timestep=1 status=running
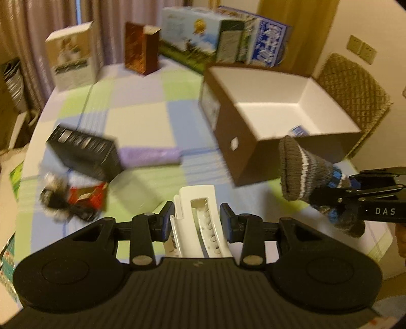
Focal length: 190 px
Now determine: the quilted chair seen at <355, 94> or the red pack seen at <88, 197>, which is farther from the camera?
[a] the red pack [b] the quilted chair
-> b
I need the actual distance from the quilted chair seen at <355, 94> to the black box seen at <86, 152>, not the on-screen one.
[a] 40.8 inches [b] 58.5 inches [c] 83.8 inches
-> a
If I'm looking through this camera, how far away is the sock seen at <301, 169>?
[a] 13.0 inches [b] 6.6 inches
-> b
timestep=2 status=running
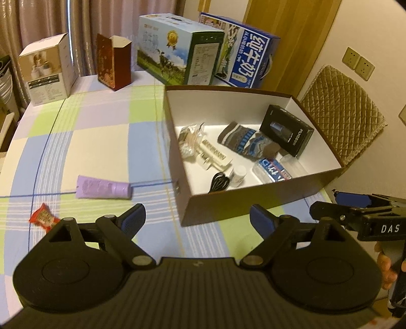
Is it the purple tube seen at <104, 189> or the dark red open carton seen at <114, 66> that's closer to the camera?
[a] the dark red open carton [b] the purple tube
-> b
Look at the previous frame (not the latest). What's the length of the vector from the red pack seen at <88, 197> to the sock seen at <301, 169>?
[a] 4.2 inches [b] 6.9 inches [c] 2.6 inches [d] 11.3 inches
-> d
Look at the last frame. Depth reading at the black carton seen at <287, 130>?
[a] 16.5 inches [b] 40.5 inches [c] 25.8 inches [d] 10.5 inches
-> a
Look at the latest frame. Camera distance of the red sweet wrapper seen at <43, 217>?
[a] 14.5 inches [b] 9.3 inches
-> b
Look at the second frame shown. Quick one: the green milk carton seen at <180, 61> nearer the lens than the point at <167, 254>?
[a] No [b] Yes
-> a
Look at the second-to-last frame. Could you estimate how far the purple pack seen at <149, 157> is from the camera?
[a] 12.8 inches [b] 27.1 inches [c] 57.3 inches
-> a
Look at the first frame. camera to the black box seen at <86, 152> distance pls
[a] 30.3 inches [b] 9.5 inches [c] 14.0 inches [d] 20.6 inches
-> b
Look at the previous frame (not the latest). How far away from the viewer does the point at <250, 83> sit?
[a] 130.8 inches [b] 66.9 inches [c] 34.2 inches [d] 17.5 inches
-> d
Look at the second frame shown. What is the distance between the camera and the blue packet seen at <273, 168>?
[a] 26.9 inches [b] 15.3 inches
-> b
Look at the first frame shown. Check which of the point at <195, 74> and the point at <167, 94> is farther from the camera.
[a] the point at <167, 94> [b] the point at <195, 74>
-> b
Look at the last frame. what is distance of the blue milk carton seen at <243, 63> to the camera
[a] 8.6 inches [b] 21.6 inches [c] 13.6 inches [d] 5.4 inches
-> b
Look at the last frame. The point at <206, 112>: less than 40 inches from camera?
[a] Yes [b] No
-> a
